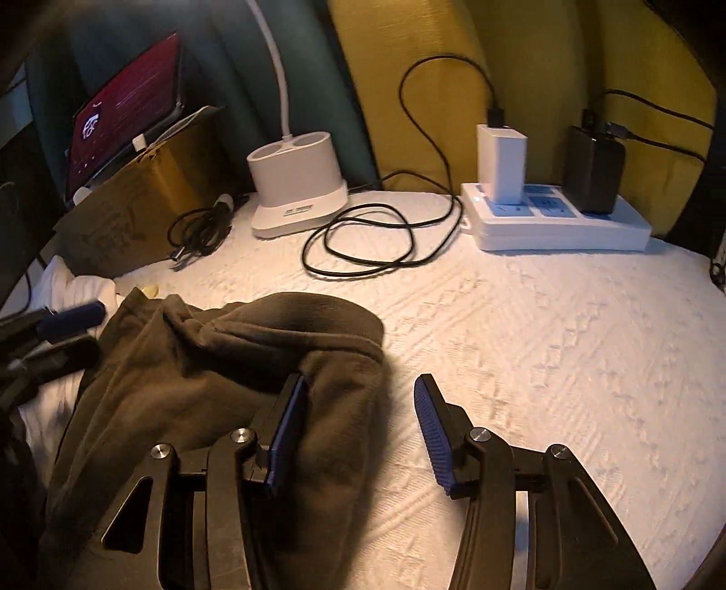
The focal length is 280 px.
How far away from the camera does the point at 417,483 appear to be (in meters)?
0.103

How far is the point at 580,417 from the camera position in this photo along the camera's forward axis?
10.0 cm

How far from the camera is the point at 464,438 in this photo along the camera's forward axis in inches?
2.94

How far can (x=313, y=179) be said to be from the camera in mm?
260

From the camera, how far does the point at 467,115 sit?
0.175 m

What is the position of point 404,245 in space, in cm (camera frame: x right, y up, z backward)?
(3.3, 5.0, -21.1)

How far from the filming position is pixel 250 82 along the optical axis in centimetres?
20.4

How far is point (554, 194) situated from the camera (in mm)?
186

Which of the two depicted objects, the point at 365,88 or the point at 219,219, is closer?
the point at 365,88

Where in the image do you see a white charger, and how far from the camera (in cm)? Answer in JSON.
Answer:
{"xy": [499, 167], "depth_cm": 16.5}

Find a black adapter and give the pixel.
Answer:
(595, 172)

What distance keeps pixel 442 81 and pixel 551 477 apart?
249mm

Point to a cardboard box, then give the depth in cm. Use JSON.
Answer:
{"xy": [135, 213], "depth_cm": 22.5}

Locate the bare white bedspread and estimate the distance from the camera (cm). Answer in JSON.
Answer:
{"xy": [544, 363], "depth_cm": 12.6}

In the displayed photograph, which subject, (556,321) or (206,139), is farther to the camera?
(206,139)

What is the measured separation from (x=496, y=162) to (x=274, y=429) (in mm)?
206

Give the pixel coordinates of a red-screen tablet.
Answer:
[122, 118]

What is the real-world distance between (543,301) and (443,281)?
0.229 feet

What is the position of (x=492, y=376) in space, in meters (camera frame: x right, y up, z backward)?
(0.067, -0.034, -0.129)

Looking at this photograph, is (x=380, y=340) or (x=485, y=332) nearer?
(x=380, y=340)

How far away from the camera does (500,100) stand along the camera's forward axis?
0.153 metres
